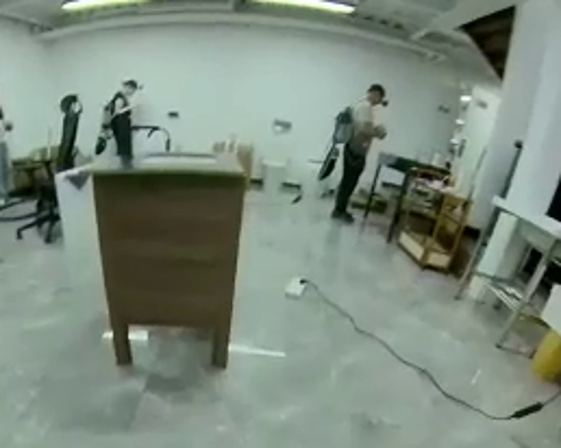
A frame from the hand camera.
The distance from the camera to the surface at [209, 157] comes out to 4.7 ft.
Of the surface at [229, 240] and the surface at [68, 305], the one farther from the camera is the surface at [68, 305].
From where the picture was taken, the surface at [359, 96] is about 18.0 ft away.
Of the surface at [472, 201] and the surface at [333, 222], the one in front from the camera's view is the surface at [472, 201].
